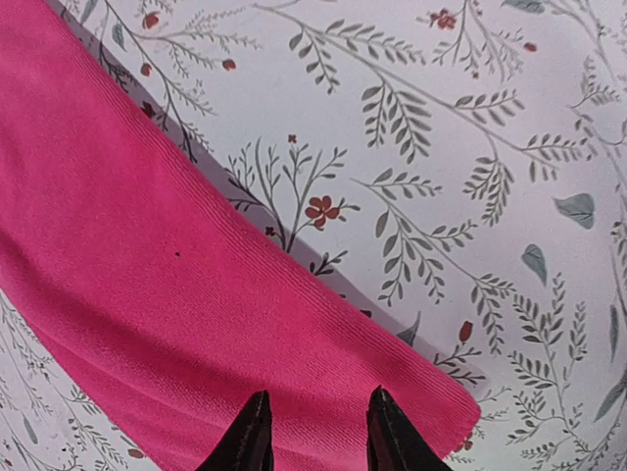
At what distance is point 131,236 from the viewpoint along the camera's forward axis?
5.26 inches

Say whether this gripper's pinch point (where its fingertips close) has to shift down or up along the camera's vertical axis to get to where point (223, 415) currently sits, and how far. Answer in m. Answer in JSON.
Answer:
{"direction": "down", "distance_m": 0.028}

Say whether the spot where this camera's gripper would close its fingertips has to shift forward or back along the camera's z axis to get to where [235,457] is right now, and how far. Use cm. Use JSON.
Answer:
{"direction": "back", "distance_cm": 3.4}

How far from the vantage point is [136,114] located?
13.0cm

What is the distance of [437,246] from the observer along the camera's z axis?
137mm

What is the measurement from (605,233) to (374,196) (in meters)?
0.134

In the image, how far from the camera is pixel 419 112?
0.135 metres

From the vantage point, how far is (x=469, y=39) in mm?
133

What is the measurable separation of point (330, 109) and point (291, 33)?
0.043 meters

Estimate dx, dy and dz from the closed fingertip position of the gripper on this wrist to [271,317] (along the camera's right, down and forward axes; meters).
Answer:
(-0.019, -0.018, 0.038)

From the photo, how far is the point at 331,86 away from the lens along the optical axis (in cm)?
13.6

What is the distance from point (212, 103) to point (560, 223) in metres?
0.176

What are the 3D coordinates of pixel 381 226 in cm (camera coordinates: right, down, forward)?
(2.8, -0.3, 13.7)

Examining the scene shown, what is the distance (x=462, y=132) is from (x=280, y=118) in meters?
0.081

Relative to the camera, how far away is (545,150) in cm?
13.4

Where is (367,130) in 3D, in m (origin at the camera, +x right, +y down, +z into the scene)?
(0.022, -0.044, 0.136)

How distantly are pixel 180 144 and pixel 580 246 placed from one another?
0.665 ft

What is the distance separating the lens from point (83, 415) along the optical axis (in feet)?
0.471

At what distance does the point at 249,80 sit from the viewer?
0.448 ft

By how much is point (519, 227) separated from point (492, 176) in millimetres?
27

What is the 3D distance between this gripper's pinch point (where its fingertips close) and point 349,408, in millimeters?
47

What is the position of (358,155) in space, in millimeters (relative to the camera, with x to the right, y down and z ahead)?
(18, -32, 136)
